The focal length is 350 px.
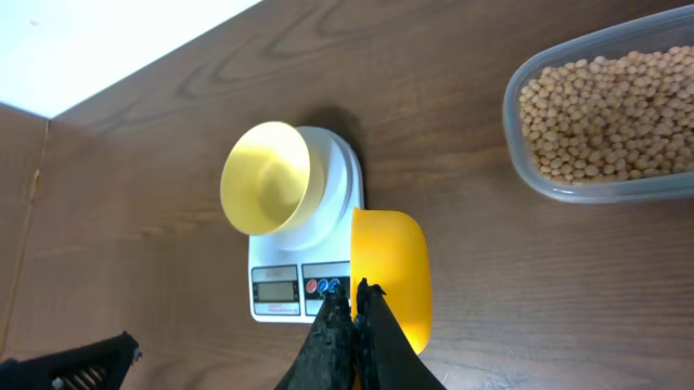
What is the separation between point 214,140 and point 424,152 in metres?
0.334

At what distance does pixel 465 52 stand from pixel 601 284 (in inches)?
9.89

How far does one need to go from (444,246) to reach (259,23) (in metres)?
0.441

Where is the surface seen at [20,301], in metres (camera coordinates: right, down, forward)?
(-0.691, 0.232, 0.745)

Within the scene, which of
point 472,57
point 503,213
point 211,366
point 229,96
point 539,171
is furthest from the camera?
point 229,96

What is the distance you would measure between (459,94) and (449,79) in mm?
22

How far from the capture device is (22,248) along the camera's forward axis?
31.24 inches

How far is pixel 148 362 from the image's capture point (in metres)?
0.509

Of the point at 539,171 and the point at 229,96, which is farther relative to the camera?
the point at 229,96

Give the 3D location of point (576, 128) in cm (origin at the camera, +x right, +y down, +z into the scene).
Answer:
(16.4, -4.6, 24.6)

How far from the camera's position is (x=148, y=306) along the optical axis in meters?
0.535

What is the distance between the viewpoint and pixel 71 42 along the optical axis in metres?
0.629

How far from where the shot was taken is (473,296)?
31.5cm

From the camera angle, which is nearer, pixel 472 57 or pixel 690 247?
pixel 690 247

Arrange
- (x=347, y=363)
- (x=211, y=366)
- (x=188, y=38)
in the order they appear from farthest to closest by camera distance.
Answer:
(x=188, y=38), (x=211, y=366), (x=347, y=363)

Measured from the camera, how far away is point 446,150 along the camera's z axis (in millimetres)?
357

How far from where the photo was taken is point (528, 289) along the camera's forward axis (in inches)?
11.61

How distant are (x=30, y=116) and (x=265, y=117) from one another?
0.741 m

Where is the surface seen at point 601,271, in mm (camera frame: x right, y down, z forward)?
(203, 62, 274)

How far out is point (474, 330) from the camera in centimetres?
30.9

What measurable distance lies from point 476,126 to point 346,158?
0.134 m

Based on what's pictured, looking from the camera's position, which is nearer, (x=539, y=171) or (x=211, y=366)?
(x=539, y=171)

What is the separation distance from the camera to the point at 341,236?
368 mm
